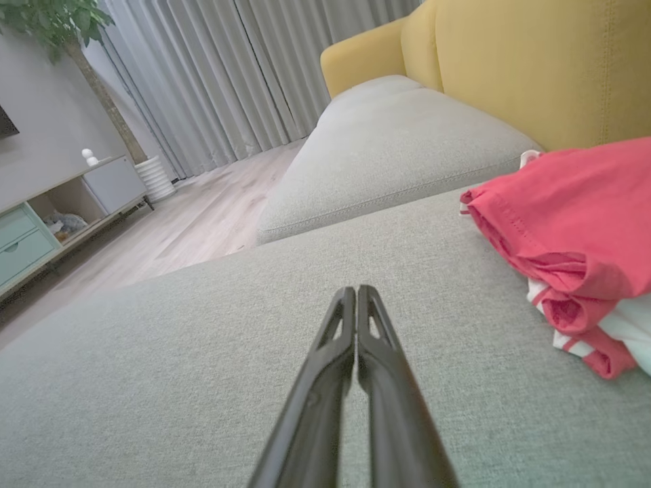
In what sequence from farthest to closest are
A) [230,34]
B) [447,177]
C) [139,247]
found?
[230,34] → [139,247] → [447,177]

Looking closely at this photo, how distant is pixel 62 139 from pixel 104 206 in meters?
0.722

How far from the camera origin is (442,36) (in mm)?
1222

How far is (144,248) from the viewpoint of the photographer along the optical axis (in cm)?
209.8

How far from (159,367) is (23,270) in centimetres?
222.8

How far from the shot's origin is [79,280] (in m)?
1.999

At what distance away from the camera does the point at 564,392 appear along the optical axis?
0.142 metres

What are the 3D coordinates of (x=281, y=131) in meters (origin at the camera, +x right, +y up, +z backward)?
(-0.462, 1.183, -3.695)

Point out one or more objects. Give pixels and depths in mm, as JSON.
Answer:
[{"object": "garment", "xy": [636, 230], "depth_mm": 151}, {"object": "TV cabinet", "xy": [5, 230], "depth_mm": 1874}, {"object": "potted plant", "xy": [54, 26], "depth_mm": 2612}]

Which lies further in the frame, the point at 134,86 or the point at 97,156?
the point at 134,86

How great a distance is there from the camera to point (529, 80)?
1.949 feet

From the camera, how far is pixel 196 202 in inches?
105.78

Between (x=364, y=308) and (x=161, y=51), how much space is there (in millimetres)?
4146

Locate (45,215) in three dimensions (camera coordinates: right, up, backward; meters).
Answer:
(-1.892, 0.187, -2.380)

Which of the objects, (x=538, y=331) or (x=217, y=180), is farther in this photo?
(x=217, y=180)

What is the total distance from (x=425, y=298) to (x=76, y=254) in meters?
2.988

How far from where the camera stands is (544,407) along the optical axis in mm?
140

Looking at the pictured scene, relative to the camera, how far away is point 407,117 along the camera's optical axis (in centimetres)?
88.3
